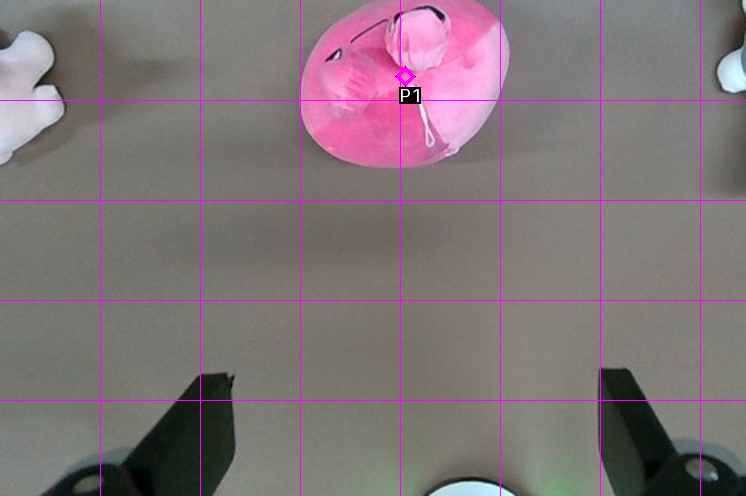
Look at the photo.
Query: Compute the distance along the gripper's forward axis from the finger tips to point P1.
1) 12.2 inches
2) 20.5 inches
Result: 1
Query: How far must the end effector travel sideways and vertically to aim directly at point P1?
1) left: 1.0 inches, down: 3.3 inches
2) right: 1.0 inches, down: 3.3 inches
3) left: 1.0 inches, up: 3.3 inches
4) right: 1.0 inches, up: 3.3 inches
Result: 3
